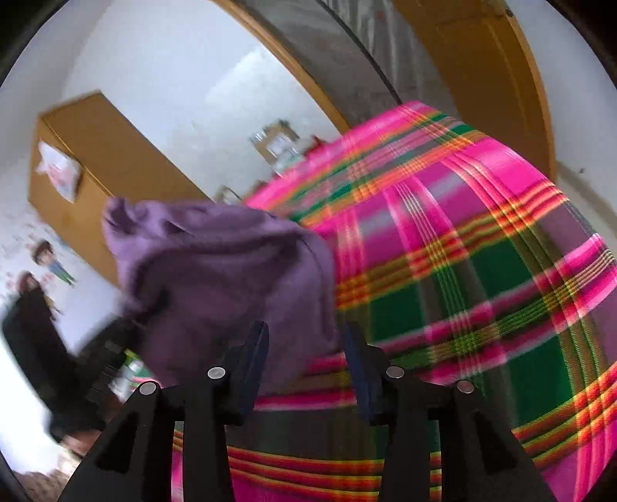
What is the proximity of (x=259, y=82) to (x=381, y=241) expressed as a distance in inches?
50.74

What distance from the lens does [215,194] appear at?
4.937 feet

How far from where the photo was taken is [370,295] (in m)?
0.173

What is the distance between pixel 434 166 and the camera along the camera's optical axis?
210mm

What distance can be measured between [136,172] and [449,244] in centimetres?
150.0

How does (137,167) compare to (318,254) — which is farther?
(137,167)

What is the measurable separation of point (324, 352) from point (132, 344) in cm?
15.3

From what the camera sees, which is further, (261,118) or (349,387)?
(261,118)

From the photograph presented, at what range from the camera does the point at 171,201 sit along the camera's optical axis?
121.3 centimetres

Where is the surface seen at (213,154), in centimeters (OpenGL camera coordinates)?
(-59.5, 68.9, -129.9)

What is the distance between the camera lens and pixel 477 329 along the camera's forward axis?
105mm

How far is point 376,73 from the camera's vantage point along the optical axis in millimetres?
1114

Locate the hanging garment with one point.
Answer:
(216,278)

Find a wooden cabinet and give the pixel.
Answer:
[100, 166]

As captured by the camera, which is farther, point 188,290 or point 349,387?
point 188,290

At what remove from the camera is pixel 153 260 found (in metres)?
0.162

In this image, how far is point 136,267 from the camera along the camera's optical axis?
0.510ft

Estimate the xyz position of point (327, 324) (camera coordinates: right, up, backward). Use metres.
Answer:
(0.015, -0.047, -0.178)

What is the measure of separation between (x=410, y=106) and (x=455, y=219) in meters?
0.352

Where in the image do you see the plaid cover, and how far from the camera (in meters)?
(482, 270), 0.122 meters
